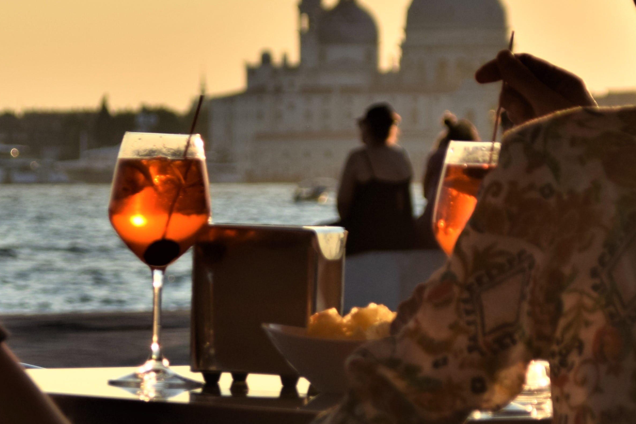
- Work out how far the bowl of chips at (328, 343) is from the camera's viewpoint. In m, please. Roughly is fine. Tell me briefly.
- The bowl of chips at (328, 343) sits about 2.1 meters away.
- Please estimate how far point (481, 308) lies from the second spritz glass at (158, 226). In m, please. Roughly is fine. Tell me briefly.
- My estimate is 0.5 meters.
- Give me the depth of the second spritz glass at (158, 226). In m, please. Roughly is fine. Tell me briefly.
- 2.2 meters from the camera.
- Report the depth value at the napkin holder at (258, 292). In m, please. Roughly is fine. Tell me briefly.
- 2.2 meters.
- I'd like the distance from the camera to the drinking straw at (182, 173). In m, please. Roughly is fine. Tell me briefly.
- 2.2 meters, roughly.
